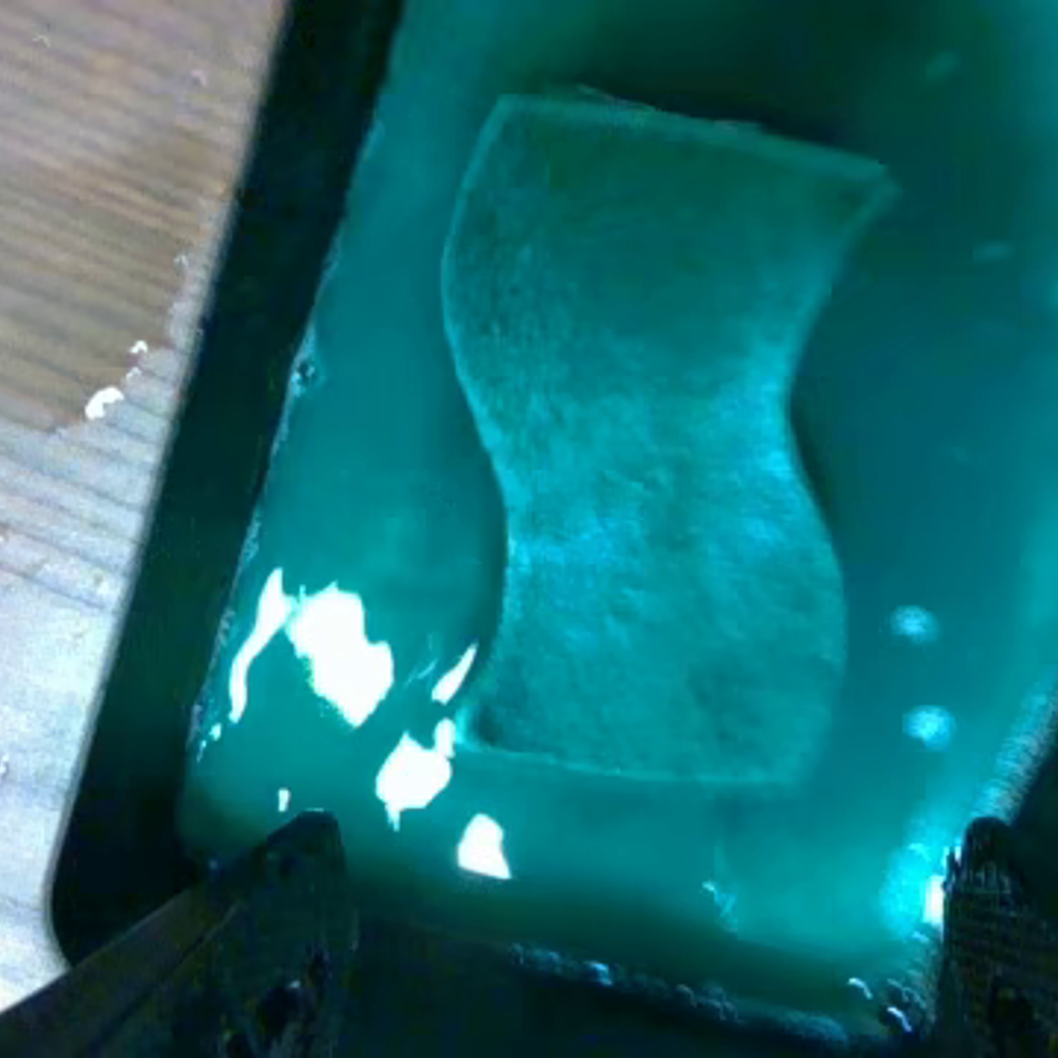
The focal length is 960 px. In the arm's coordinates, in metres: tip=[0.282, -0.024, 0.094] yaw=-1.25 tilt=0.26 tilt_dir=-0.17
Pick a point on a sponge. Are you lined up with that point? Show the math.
Sponge: pixel (648, 504)
Spot straight below the gripper: (593, 627)
Gap right in the image ≈ 0.009 m
Gap up in the image ≈ 0.021 m
Image right, in the arm's axes = (cos(yaw), sin(yaw)) = (cos(-1.25), sin(-1.25)) = (0.315, -0.949)
Image up, in the arm's axes = (-sin(yaw), cos(yaw)) = (0.949, 0.315)
Move = gap right × image right + gap up × image up = 0.009 × (0.315, -0.949) + 0.021 × (0.949, 0.315) = (0.023, -0.002) m
Goal = tip + move = (0.282, -0.024) + (0.023, -0.002) = (0.305, -0.026) m
Length of the move = √(0.023² + (-0.002)²) = 0.023 m
Lined up (within 0.02 m)? 0.023 ≥ 0.02, so no
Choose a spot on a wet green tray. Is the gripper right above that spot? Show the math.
Wet green tray: pixel (227, 468)
Spot straight below the gripper: (593, 627)
Gap right in the image ≈ -0.068 m
Gap up in the image ≈ 0.024 m
Image right, in the arm's axes = (cos(yaw), sin(yaw)) = (cos(-1.25), sin(-1.25)) = (0.315, -0.949)
Image up, in the arm's axes = (-sin(yaw), cos(yaw)) = (0.949, 0.315)
Move = gap right × image right + gap up × image up = -0.068 × (0.315, -0.949) + 0.024 × (0.949, 0.315) = (0.001, 0.072) m
Goal = tip + move = (0.282, -0.024) + (0.001, 0.072) = (0.283, 0.048) m
Length of the move = √(0.001² + 0.072²) = 0.072 m
Lined up (within 0.02 m)? 0.072 ≥ 0.02, so no
